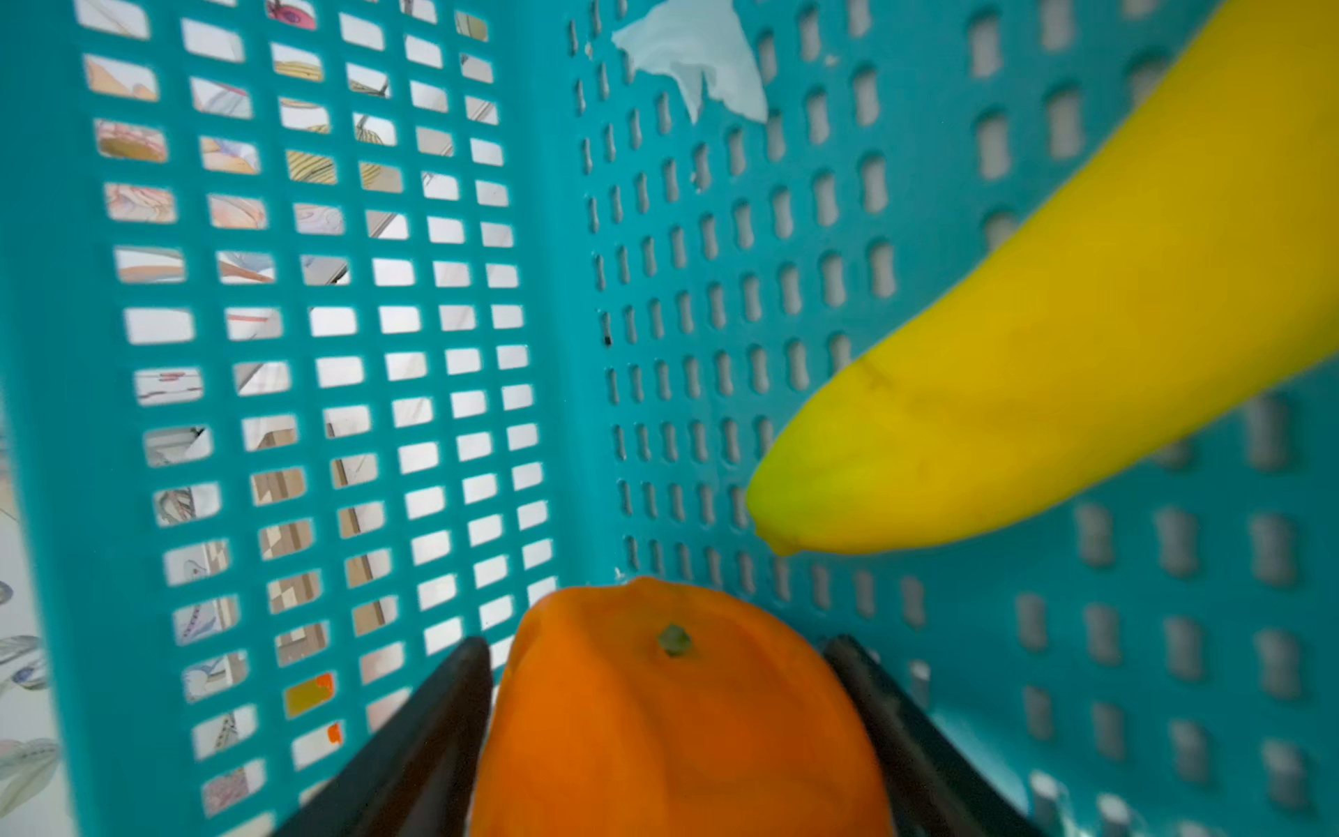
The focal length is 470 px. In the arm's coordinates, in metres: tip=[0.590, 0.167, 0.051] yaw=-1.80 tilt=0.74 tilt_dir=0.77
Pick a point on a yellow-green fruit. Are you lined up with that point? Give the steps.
Yellow-green fruit: at (1062, 364)
Spot straight below the gripper: (646, 663)
Error right in the picture ≈ 0.061 m
Error up in the picture ≈ 0.057 m
Picture right, in the arm's axes = (cos(yaw), sin(yaw)) = (cos(-1.80), sin(-1.80)) = (-0.227, -0.974)
Picture up, in the arm's axes = (-sin(yaw), cos(yaw)) = (0.974, -0.227)
Move = error right · picture right + error up · picture up = 0.061 · (-0.227, -0.974) + 0.057 · (0.974, -0.227) = (0.042, -0.072) m
Target = tip + move = (0.590, 0.167) + (0.042, -0.072) = (0.632, 0.095) m
Distance to move = √(0.042² + (-0.072)²) = 0.083 m
Lined up (within 0.02 m)? 0.083 ≥ 0.02, so no
